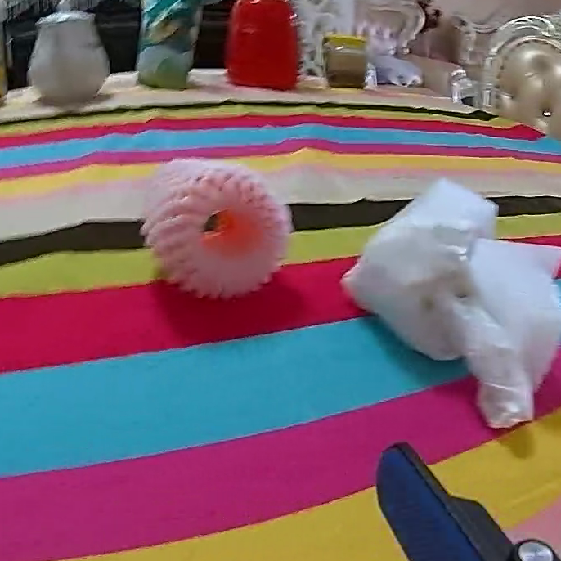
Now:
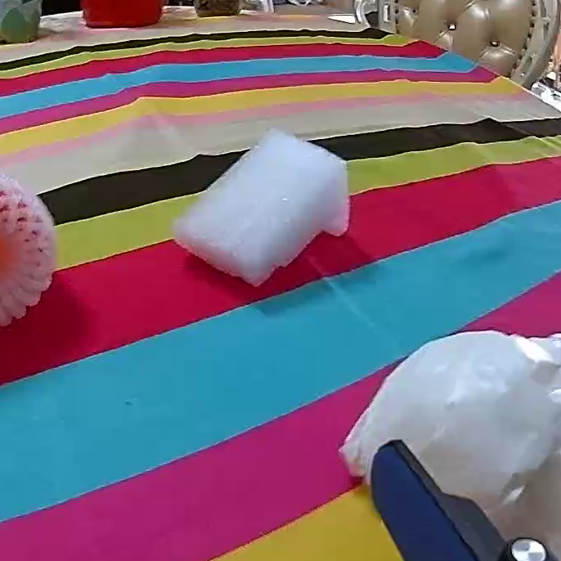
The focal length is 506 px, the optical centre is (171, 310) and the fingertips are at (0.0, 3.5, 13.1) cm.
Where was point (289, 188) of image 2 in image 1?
[455, 223]
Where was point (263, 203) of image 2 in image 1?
[435, 233]
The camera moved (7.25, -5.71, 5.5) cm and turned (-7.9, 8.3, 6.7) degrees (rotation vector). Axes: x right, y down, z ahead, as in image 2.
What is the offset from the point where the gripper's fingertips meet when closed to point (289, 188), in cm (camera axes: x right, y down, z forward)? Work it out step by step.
In image 1: (455, 223)
Lens distortion: too large to triangulate
Estimated depth: about 24.9 cm
Right of the camera: about 6.1 cm
Down from the camera: about -6.3 cm
Offset = (right, down, depth) - fingertips = (6.1, -6.3, 24.9) - (0.0, 3.5, 13.1) = (6.1, -9.8, 11.8) cm
Would closing now pinch that exact spot? no
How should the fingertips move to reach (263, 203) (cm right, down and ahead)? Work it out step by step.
In image 1: (435, 233)
Lens distortion: too large to triangulate
Estimated depth: about 25.1 cm
Right of the camera: about 4.7 cm
Down from the camera: about -5.5 cm
Offset = (right, down, depth) - fingertips = (4.7, -5.5, 25.1) - (0.0, 3.5, 13.1) = (4.7, -9.0, 12.0) cm
Would closing now pinch that exact spot? no
